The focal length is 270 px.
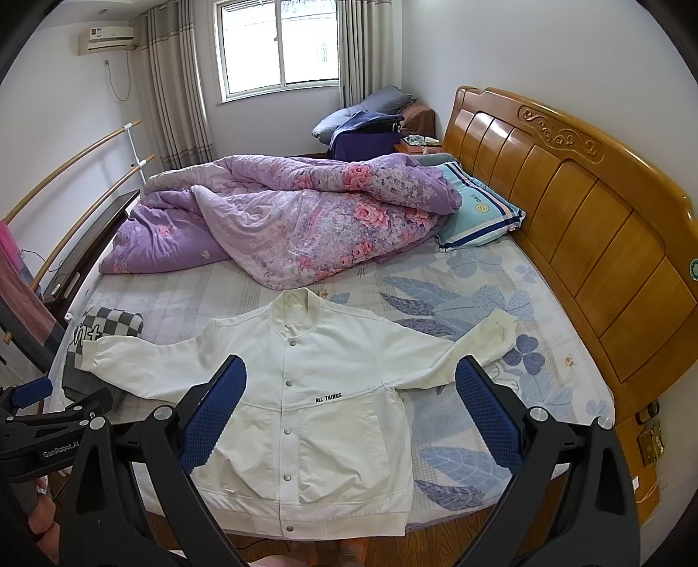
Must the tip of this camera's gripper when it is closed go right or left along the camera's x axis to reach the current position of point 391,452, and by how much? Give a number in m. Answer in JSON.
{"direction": "right", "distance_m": 0.090}

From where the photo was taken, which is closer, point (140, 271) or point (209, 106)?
point (140, 271)

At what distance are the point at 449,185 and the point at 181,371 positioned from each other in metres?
1.050

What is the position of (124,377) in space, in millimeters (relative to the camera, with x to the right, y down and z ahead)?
(-614, 256, 516)

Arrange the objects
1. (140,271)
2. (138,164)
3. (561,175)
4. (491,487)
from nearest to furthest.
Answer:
(491,487)
(561,175)
(140,271)
(138,164)

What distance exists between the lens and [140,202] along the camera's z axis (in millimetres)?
1173

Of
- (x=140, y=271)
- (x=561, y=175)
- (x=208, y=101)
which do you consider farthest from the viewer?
(x=208, y=101)

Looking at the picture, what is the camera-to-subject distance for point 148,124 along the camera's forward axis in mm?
2083

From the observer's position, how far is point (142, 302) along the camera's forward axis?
80.7 centimetres

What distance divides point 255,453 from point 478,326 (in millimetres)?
663

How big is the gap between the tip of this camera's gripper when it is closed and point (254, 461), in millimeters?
517

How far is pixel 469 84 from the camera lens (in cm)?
123.7

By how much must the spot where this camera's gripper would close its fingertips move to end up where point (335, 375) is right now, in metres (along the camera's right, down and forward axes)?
(-0.031, 0.183, 0.496)

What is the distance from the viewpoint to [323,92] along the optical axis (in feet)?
7.827

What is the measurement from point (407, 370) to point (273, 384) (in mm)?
330

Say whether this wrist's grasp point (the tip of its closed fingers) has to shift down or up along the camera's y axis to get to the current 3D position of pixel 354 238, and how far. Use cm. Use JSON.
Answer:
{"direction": "up", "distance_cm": 17.9}

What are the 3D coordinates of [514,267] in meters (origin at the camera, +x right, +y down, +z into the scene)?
(0.614, -0.064, 0.856)

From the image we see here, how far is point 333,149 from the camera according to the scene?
6.476ft

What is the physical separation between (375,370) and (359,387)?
0.194 feet

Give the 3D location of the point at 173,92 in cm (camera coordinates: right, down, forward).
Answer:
(-195.1, -214.6, 195.1)

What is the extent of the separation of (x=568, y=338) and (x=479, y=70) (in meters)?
1.528

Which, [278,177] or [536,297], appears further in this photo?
[278,177]

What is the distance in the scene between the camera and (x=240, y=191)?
49.06 inches

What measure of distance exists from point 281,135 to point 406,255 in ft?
8.375

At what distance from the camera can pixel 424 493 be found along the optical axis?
424mm

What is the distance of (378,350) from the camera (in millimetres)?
667
